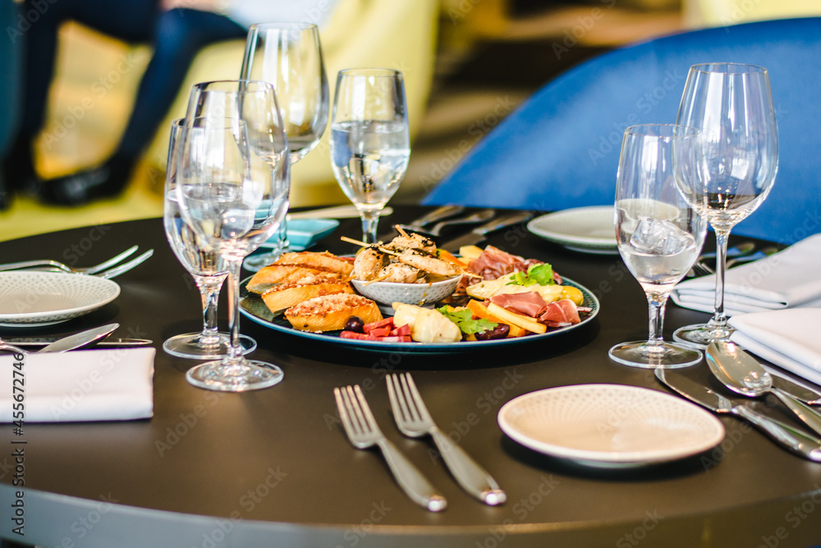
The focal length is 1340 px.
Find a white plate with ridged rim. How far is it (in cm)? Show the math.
Pixel: (609, 425)
Opposite edges: (497, 417), (724, 432)
Size in the image = √((724 − 497)² + (432 − 417)²) = 227 px
Actual size ≈ 15.3 cm
Depth = focal length × actual size / size in the image = 1340 × 15.3 / 227 = 90.3 cm
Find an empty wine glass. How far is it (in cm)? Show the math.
Pixel: (730, 162)
Opposite edges: (715, 339), (735, 63)
Size in the image = √((735 − 715)² + (339 − 63)²) = 277 px
Actual size ≈ 22.9 cm
Depth = focal length × actual size / size in the image = 1340 × 22.9 / 277 = 110.8 cm
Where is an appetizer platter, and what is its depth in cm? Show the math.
Pixel: (416, 297)
Opposite edges: (244, 294), (598, 304)
Size in the image = √((598 − 244)² + (304 − 294)²) = 354 px
Actual size ≈ 29.4 cm
Depth = focal length × actual size / size in the image = 1340 × 29.4 / 354 = 111.3 cm
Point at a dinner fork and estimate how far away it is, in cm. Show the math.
Pixel: (448, 450)
Opposite edges: (387, 376), (496, 503)
Size in the image = √((496 − 387)² + (503 − 376)²) = 167 px
Actual size ≈ 11.1 cm
Depth = focal length × actual size / size in the image = 1340 × 11.1 / 167 = 89.1 cm
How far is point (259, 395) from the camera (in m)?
0.98
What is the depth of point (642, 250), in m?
1.02
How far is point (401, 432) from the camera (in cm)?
91.6
